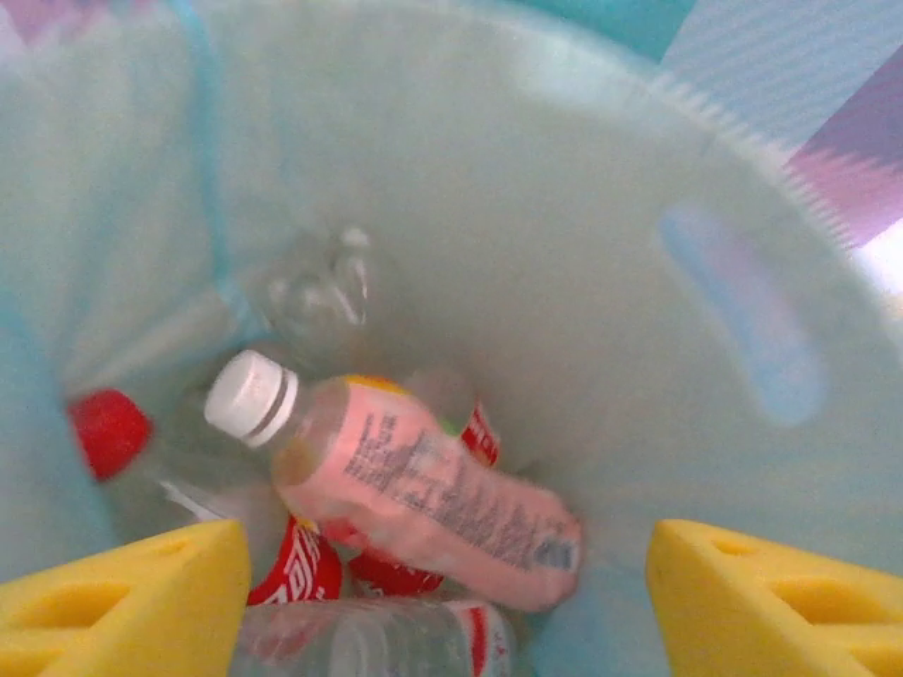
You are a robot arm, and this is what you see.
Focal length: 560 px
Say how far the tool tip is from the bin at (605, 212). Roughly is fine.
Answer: 0.17 meters away.
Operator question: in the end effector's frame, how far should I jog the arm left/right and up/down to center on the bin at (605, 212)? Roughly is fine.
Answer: Move the gripper 0.07 meters to the right and 0.02 meters up.
